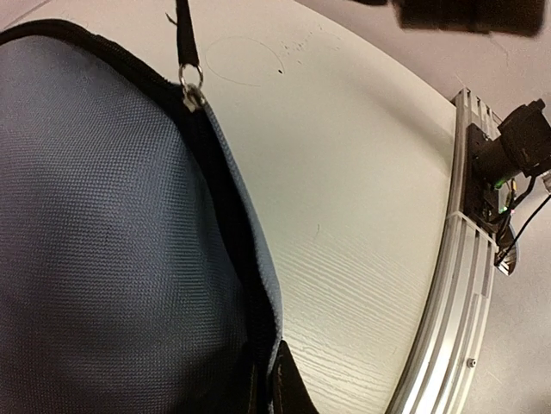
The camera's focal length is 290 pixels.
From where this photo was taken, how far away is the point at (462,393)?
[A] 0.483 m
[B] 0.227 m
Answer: B
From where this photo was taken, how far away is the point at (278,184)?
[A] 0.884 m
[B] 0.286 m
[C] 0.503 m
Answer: B
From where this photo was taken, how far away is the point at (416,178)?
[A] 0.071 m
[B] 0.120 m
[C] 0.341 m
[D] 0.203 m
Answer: C
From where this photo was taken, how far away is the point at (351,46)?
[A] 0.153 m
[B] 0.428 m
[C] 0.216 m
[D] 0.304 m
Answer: B
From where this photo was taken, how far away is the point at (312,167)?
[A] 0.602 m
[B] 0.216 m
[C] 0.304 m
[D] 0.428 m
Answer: C
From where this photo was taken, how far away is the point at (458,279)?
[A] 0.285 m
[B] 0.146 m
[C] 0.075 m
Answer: A
